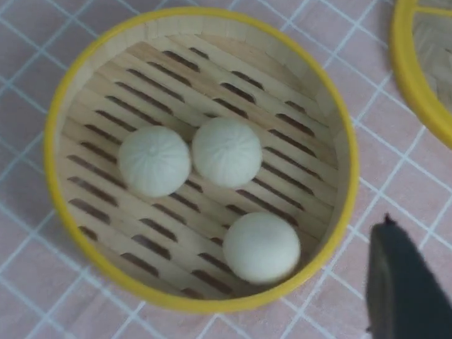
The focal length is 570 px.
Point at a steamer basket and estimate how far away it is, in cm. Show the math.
Location: (190, 64)
Edge pixels: (185, 8), (216, 312)
Apparent span = sqrt((216 - 185)^2 + (312 - 8)^2) = 306 px
Real span ≈ 21.7 cm
Distance from the camera = focal length * real span / apparent span = 570 * 21.7 / 306 = 40.4 cm
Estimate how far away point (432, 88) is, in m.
0.47
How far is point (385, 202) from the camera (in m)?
0.46
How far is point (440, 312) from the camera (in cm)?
8.2
